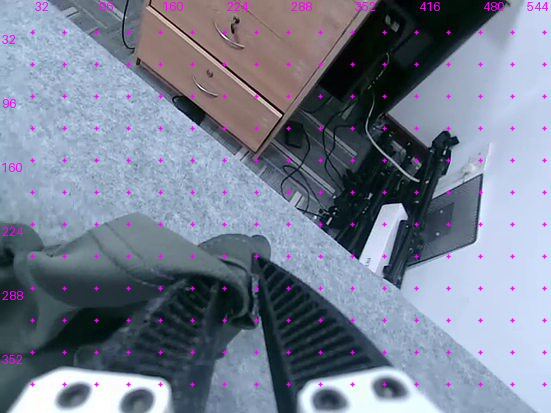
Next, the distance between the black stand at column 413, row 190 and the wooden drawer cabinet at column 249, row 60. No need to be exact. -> about 0.63 meters
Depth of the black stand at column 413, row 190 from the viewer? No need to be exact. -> about 1.22 meters
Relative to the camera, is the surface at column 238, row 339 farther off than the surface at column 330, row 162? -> no
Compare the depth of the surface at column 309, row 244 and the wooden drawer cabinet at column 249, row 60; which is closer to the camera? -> the surface at column 309, row 244
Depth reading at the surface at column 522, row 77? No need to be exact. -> about 1.12 meters
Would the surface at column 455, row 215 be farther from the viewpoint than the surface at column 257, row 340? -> yes
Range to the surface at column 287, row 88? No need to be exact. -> about 1.01 meters
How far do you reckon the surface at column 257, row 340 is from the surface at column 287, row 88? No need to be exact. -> about 0.82 meters
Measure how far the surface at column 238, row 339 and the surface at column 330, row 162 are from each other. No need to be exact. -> about 1.11 meters
